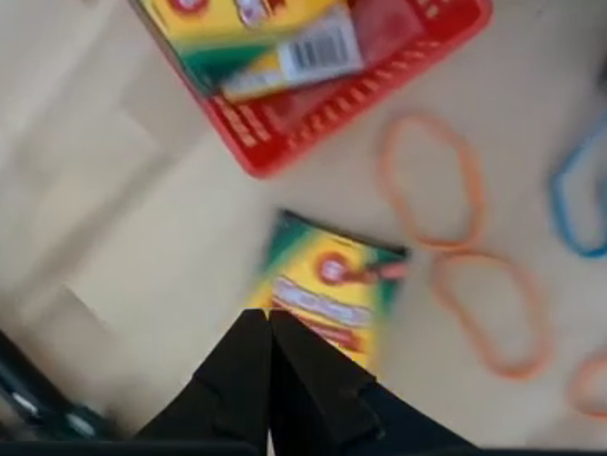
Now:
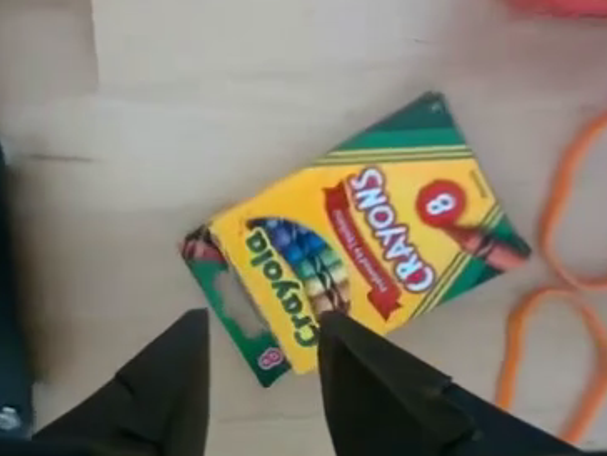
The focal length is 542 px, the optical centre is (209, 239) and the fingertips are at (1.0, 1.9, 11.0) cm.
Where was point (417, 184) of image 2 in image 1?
[309, 268]
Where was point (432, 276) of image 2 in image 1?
[366, 310]
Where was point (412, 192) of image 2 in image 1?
[311, 274]
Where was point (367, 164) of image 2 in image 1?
[272, 275]
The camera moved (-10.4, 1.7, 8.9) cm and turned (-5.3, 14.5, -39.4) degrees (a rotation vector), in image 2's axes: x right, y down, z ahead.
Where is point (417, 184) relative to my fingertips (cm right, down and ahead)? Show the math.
Same point in image 1: (309, 268)
Lens distortion: small
Without the rotation = (309, 268) rotated by (5.3, -14.5, 39.4) degrees = (157, 232)
Shift in x = 157 - 417 = -260 px
Pixels from centre = 157 - 209 = -52 px
Depth = (focal length · move right - pixels from centre · move ahead) / shift = (542 · (-10.4) - (-52) · 8.9) / (-260) = (-5636.8 - (-462.8)) / (-260) = -5174 / (-260) = 19.9 cm
Right of the camera = (x - centre x) · depth / focal length = (417 - 209) · 19.9 / 542 = 7.6 cm
Down from the camera = (y - centre y) · depth / focal length = (184 - 239) · 19.9 / 542 = -2.0 cm
From the fingertips = (right, down, depth) - fingertips = (7.6, -2.0, 19.9) - (1.0, 1.9, 11.0) = (6.6, -3.9, 8.9) cm
If I closed now, would that point be between the fingertips? no
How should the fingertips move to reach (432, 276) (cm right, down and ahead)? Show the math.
Same point in image 1: (366, 310)
Lens distortion: small
Without the rotation = (366, 310) rotated by (5.3, -14.5, 39.4) degrees = (173, 297)
Shift in x = 173 - 432 = -259 px
Pixels from centre = 173 - 209 = -36 px
Depth = (focal length · move right - pixels from centre · move ahead) / shift = (542 · (-10.4) - (-36) · 8.9) / (-259) = (-5636.8 - (-320.4)) / (-259) = -5316.4 / (-259) = 20.5 cm
Right of the camera = (x - centre x) · depth / focal length = (432 - 209) · 20.5 / 542 = 8.4 cm
Down from the camera = (y - centre y) · depth / focal length = (276 - 239) · 20.5 / 542 = 1.4 cm
From the fingertips = (right, down, depth) - fingertips = (8.4, 1.4, 20.5) - (1.0, 1.9, 11.0) = (7.4, -0.5, 9.5) cm
If I closed now, would that point be between the fingertips? no
